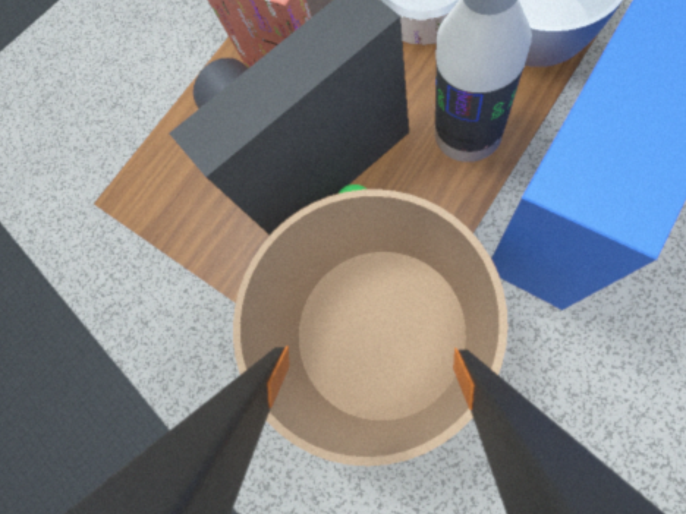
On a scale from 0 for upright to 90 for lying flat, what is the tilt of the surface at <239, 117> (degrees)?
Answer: roughly 90°
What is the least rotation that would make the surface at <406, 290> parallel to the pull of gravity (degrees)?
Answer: roughly 90°
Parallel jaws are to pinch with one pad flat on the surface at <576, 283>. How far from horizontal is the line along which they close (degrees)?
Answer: roughly 0°
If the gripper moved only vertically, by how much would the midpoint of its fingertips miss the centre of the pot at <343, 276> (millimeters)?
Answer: roughly 30 mm
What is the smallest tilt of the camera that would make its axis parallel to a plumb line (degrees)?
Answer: roughly 21°
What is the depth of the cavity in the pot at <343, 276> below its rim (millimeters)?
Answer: roughly 76 mm
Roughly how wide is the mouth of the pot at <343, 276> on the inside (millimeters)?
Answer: roughly 147 mm
